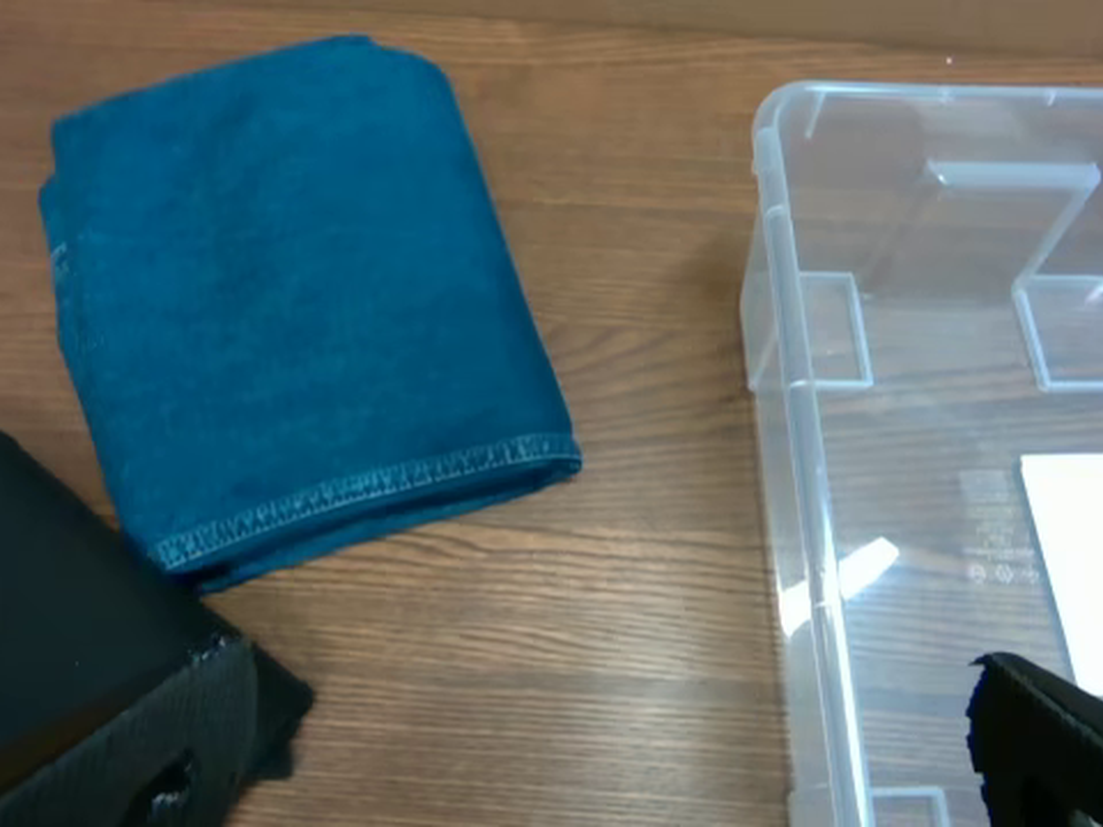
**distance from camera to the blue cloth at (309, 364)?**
around 35.7 centimeters

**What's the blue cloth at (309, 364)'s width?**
around 22.5 centimeters

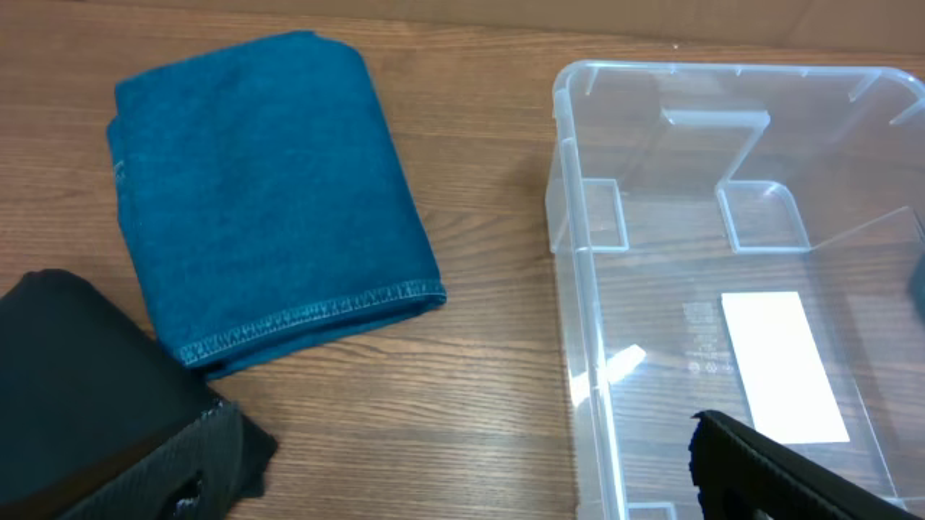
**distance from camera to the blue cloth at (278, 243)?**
around 35.6 centimeters

